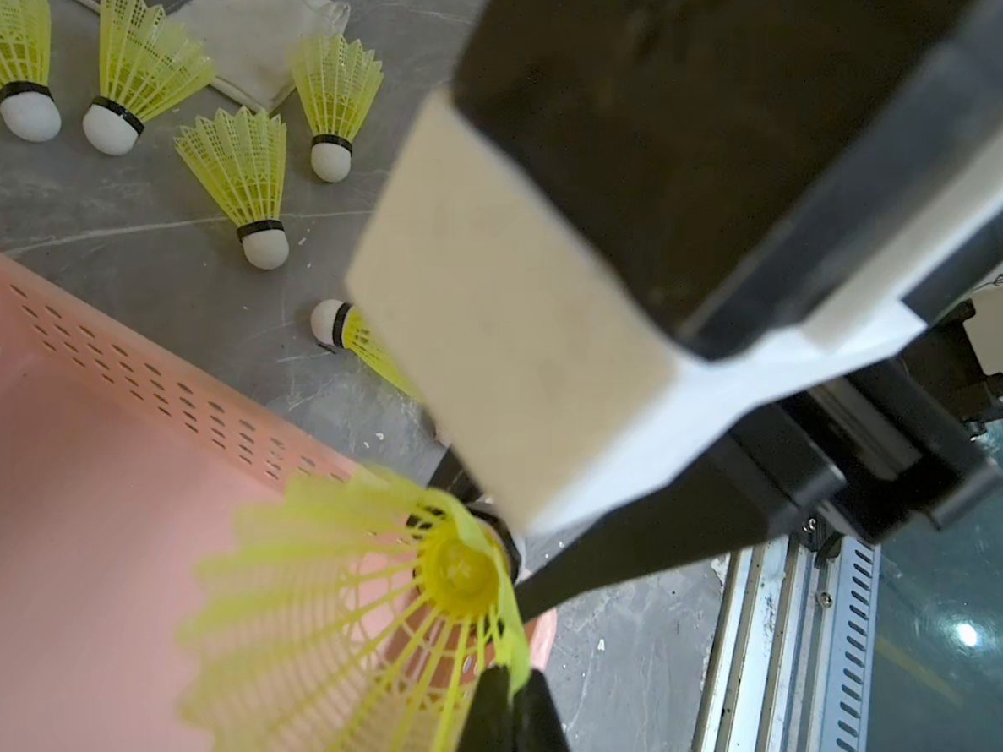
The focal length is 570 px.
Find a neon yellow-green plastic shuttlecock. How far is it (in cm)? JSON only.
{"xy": [337, 73], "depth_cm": 36.5}
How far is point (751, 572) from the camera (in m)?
0.410
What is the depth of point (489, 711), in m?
0.082
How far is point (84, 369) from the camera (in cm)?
27.9
